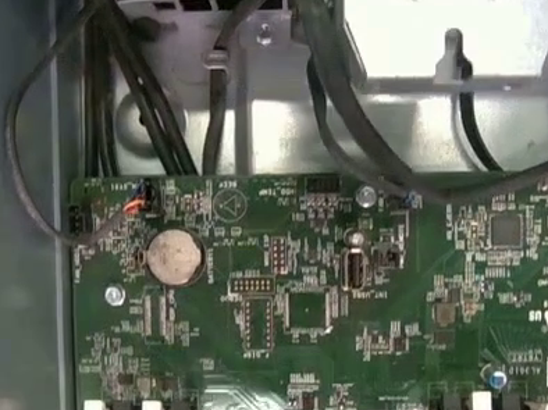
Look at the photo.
Can I get the width of the round battery located at (174, 257)?
Answer:
22 millimetres.
Could you work out the distance between the round battery located at (174, 257) and the green board located at (306, 314)?
Answer:
53 millimetres.
Range to the round battery located at (174, 257)?
Answer:
201 millimetres.
